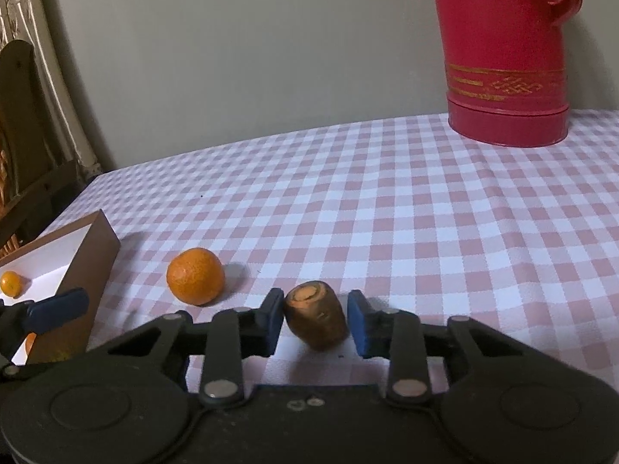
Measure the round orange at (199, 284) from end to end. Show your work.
Physical size: about 3.8 cm
Endpoints: (181, 252), (211, 303)
Size in pixels = sqrt((211 - 181)^2 + (303 - 252)^2) = 59 px
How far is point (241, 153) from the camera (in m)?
0.427
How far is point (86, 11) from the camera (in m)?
0.411
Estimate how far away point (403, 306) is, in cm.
16.4
